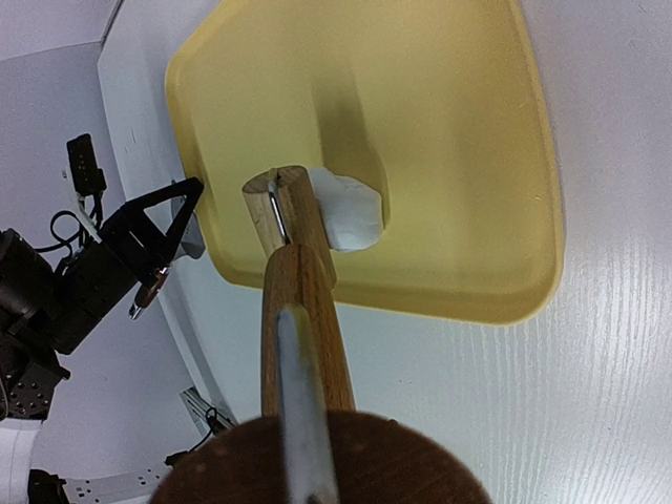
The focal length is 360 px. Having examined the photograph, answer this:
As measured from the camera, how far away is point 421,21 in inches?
5.30

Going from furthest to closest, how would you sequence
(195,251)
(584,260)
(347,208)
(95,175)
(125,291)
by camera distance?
1. (195,251)
2. (125,291)
3. (95,175)
4. (347,208)
5. (584,260)

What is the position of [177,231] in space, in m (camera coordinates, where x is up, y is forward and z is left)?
(0.019, 0.310, 0.137)

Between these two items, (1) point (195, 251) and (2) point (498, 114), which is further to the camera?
(1) point (195, 251)

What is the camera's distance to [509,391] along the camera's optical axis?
0.564 ft

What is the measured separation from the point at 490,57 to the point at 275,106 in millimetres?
142

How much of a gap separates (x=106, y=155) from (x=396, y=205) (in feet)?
2.002

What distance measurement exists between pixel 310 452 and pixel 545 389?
0.160m

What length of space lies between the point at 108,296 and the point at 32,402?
0.430ft

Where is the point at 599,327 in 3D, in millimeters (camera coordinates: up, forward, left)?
(-33, 127, -120)

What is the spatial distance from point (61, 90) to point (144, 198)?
1.505ft

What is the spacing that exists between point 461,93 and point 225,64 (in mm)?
186

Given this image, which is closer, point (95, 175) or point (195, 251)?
point (95, 175)

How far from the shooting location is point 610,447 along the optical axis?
0.436 ft

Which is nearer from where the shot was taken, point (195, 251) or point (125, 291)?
point (125, 291)

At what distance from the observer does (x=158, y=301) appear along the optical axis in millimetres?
657

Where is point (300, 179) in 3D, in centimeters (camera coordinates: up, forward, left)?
(3.0, 14.4, 1.1)

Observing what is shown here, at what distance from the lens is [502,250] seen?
0.495 ft

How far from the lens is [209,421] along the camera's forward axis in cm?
63.2

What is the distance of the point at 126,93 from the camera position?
1.398ft

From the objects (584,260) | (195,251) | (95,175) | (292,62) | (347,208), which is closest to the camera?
(584,260)

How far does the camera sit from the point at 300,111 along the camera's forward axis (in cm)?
20.7

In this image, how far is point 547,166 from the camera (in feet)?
0.403
